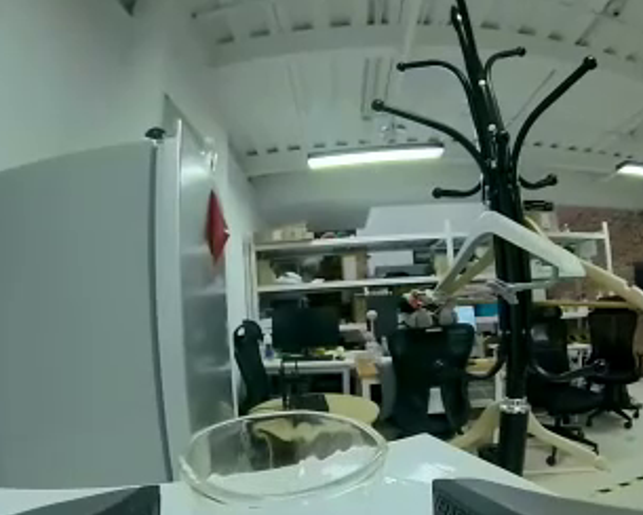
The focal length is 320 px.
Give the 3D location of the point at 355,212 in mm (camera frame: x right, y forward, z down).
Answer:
(399, 3832, -542)

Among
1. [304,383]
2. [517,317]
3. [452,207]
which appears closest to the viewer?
[517,317]

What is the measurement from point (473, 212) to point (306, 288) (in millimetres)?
2264

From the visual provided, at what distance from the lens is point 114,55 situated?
122.5cm

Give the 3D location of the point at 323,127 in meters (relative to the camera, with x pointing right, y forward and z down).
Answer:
(0.030, 3.141, -1.283)

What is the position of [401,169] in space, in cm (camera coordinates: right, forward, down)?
(93.5, 375.6, -104.0)

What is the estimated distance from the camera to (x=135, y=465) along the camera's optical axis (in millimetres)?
441

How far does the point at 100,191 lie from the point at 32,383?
0.395 meters

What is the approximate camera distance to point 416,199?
373.4cm

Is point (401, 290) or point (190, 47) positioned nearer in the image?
point (190, 47)

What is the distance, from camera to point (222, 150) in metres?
2.147

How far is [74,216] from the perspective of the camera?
510mm

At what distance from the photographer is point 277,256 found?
3427mm

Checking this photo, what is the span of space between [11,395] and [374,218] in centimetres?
361.6

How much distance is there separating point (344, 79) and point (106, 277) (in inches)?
98.28

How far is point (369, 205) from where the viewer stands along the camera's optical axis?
3799 mm

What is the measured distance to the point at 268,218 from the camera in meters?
3.836

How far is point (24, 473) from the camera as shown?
399 millimetres

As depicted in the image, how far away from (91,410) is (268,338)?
2.478 meters

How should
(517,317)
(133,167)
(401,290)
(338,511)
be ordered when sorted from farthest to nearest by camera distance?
(401,290) > (133,167) > (517,317) > (338,511)

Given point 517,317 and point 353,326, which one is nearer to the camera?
point 517,317

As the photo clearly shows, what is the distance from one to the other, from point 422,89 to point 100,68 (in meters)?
2.356

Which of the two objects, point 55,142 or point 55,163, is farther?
point 55,142
